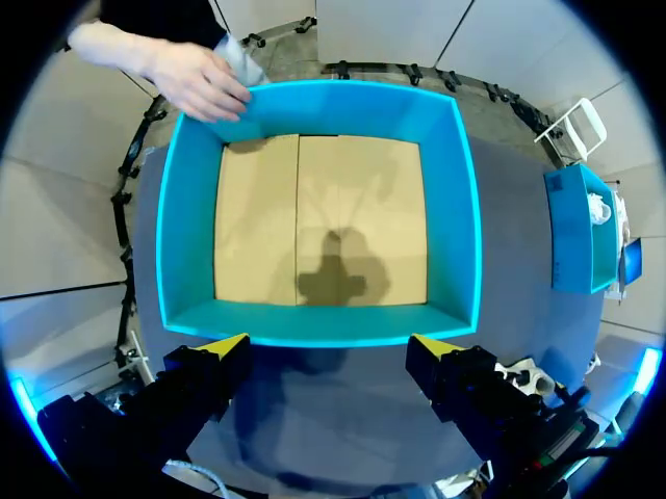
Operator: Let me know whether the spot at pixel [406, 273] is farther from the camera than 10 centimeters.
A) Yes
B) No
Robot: A
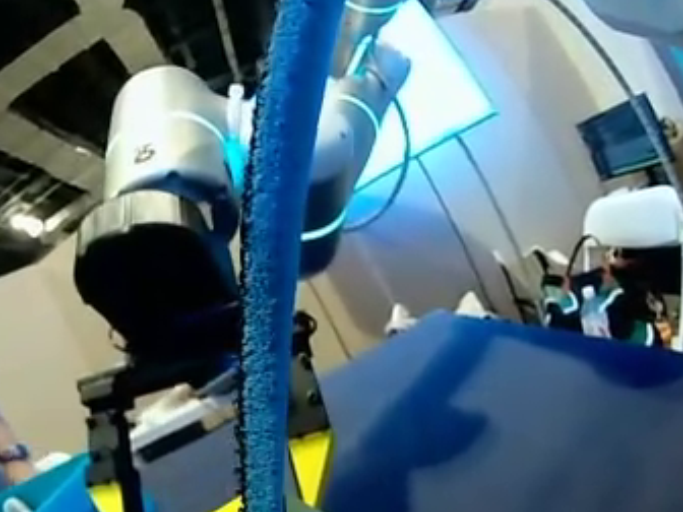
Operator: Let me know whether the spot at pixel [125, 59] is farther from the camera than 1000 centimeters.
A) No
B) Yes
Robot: A
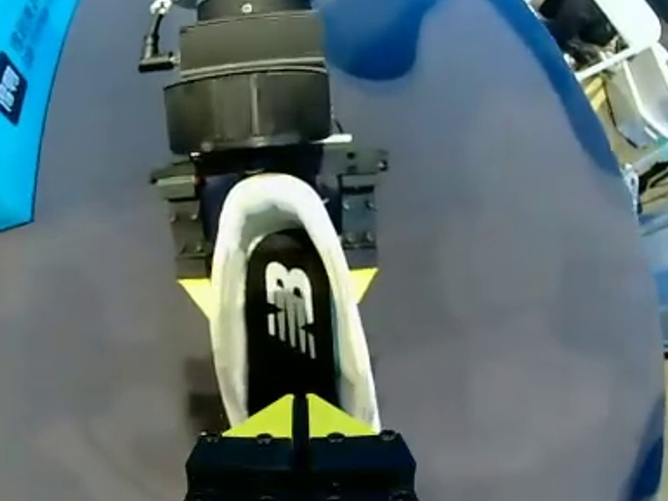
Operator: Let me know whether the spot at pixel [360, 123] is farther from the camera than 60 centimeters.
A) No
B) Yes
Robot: A
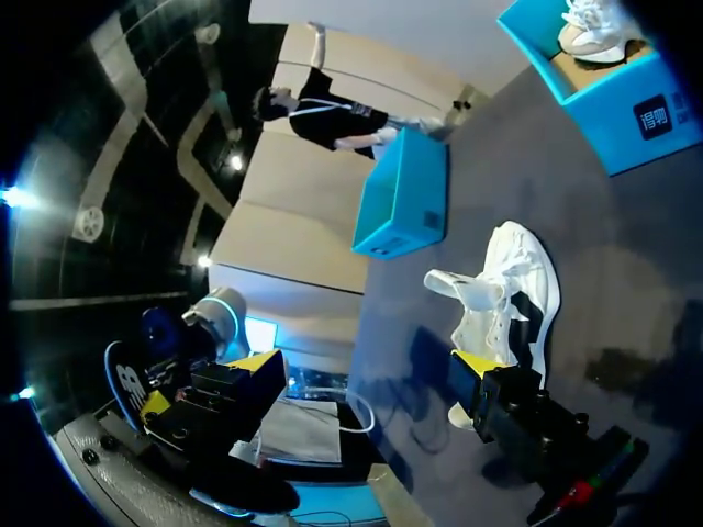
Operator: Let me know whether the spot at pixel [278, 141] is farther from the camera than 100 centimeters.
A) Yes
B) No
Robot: A
